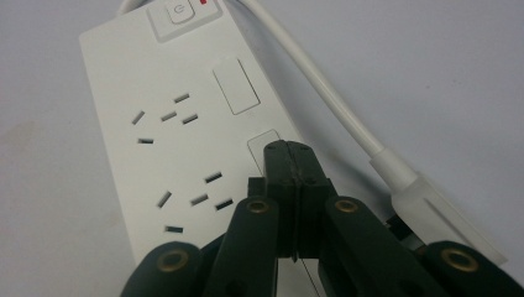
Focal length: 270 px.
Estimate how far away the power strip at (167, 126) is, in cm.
13.1
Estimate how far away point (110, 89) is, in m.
0.140
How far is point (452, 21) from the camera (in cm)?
15.4
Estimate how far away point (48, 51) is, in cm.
18.6
